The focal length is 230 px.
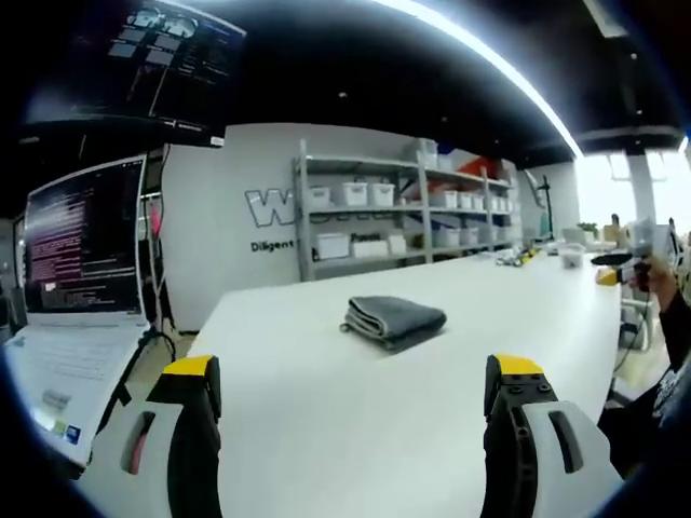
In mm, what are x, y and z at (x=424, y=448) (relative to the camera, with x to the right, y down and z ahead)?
(81, 206, 173)

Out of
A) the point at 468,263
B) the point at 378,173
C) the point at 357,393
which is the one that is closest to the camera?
the point at 357,393

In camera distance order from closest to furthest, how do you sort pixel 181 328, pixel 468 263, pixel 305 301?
pixel 305 301 → pixel 468 263 → pixel 181 328

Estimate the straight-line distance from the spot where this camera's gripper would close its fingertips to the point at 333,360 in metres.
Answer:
0.305

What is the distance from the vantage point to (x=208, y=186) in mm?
2197

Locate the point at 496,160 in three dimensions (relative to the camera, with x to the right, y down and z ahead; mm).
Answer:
(3335, -2223, 4098)

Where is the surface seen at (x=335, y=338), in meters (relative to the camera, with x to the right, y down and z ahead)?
(-0.032, 0.179, 0.489)

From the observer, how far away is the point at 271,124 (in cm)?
250.2

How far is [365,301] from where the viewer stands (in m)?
0.541

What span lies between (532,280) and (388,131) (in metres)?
3.202

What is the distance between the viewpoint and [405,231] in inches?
131.66

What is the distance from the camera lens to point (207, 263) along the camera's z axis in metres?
2.252

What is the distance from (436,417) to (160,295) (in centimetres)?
276.8

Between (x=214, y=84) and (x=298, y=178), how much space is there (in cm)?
244.7

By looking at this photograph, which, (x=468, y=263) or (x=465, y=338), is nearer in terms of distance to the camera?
(x=465, y=338)

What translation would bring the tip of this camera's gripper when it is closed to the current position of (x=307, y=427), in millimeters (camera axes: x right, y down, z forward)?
(-50, 159, 98)

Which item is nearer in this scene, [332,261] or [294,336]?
[294,336]

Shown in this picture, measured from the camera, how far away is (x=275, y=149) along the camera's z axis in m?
2.563

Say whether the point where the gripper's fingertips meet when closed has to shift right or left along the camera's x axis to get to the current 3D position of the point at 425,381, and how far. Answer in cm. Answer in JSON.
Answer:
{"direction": "right", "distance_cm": 12.0}

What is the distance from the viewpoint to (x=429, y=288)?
32.80 inches

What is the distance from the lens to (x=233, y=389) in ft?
0.957

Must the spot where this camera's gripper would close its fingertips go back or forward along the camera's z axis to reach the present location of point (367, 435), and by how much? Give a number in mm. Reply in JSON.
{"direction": "forward", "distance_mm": 83}

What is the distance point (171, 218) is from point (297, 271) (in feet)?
5.547

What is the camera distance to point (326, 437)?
20.6 centimetres

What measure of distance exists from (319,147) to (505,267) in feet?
8.663

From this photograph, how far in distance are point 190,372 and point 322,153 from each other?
3.112m

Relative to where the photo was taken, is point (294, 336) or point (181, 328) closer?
point (294, 336)
